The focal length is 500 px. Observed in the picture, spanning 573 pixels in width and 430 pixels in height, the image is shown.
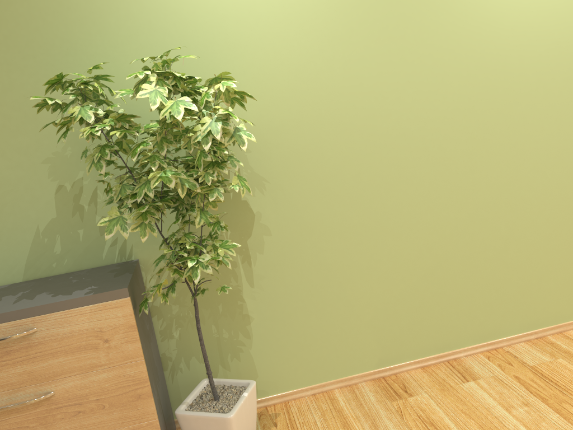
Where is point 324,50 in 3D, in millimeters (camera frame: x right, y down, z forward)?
(192, -836, 2516)

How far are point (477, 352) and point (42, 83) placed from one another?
2772 mm

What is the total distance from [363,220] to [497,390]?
3.69 feet

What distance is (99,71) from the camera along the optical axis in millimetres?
2336

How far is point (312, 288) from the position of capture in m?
2.72

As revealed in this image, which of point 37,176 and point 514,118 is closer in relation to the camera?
point 37,176

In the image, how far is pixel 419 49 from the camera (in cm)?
261

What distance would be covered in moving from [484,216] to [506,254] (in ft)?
0.93

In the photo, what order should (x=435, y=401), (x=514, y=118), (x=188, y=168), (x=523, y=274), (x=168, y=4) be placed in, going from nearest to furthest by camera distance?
(x=188, y=168) → (x=168, y=4) → (x=435, y=401) → (x=514, y=118) → (x=523, y=274)

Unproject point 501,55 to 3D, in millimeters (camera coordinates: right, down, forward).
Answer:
(1171, -870, 2701)

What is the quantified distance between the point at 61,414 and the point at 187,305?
0.76 metres

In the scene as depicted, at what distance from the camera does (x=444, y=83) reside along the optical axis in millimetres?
2667

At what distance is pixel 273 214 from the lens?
8.57 feet

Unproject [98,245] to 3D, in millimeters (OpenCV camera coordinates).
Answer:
(-934, 152, 2470)

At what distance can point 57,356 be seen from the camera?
2.05 metres

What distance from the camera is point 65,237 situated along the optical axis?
2433 mm

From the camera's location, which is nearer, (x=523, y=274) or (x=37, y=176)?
(x=37, y=176)

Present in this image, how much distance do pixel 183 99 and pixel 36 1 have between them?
98cm

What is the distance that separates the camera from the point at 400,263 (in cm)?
280

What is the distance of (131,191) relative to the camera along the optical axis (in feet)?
6.93

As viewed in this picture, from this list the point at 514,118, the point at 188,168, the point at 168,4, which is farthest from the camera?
the point at 514,118

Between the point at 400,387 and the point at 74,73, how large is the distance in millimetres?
2271
